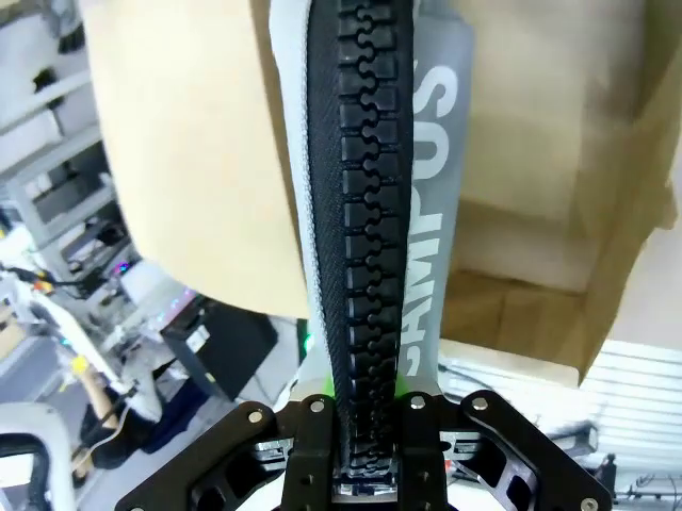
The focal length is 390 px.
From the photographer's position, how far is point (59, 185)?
1911 mm

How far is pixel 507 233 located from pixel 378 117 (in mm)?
209

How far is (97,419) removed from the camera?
1880mm

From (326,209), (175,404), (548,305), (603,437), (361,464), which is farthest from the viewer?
(175,404)

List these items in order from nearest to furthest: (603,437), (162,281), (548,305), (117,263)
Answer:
(548,305) → (603,437) → (117,263) → (162,281)

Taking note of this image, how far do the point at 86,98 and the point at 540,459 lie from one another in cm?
245.9

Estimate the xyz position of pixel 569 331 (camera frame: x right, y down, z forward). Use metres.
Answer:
(0.144, 0.043, 0.212)

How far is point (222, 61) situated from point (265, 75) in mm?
26

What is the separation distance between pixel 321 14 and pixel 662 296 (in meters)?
0.292

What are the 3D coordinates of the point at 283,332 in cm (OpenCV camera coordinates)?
(-32.4, 39.2, 215.6)

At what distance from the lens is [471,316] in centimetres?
24.0

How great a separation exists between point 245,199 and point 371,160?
0.522ft

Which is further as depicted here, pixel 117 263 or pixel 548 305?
pixel 117 263

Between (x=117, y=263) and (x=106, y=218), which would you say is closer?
(x=117, y=263)

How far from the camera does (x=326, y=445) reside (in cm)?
8.7

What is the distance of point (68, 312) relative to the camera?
1491 millimetres

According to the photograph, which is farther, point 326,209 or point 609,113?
point 609,113

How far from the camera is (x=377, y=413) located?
3.96 inches

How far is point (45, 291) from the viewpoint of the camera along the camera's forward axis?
150.0 cm

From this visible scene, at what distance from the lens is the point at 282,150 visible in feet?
0.623

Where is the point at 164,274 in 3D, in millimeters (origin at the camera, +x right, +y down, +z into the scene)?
(-962, 57, 1965)

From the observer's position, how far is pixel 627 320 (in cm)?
24.0

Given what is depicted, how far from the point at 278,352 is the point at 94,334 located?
42.95 inches
